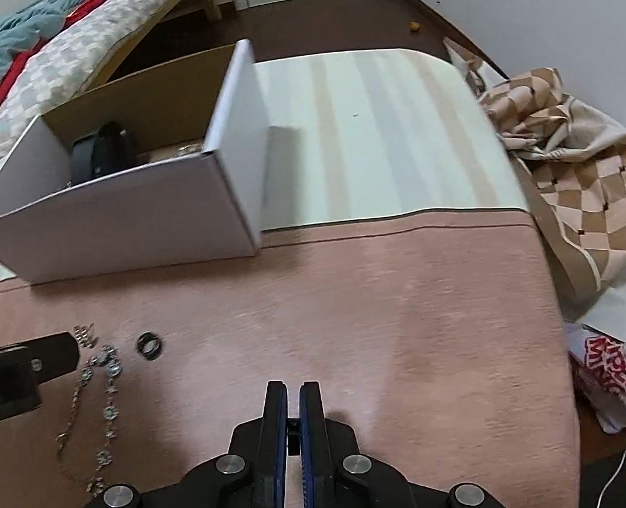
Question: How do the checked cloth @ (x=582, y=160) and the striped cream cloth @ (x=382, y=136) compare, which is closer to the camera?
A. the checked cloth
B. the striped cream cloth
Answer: B. the striped cream cloth

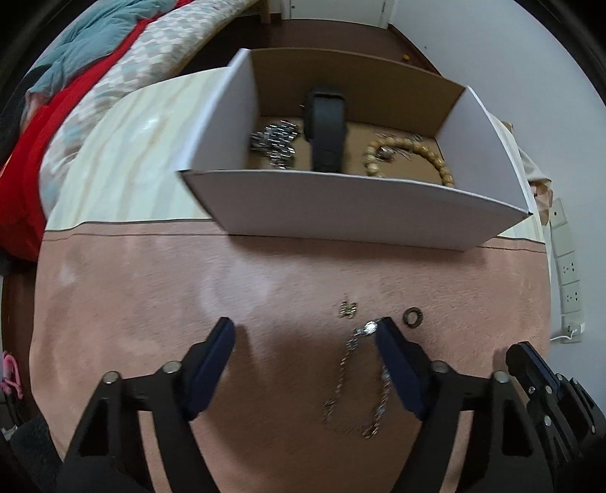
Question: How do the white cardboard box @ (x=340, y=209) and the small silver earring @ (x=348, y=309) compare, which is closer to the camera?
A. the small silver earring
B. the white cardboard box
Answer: B. the white cardboard box

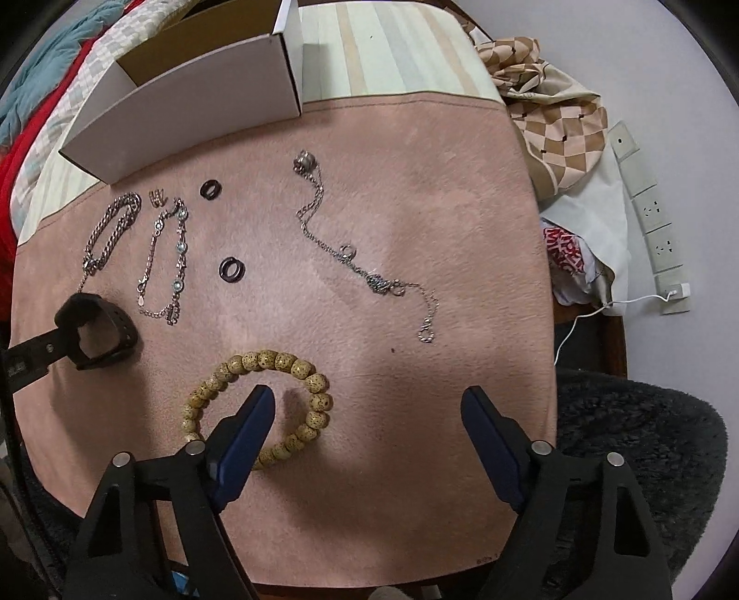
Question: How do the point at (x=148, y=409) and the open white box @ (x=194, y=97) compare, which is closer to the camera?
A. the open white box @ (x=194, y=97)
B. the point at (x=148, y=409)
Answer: A. the open white box @ (x=194, y=97)

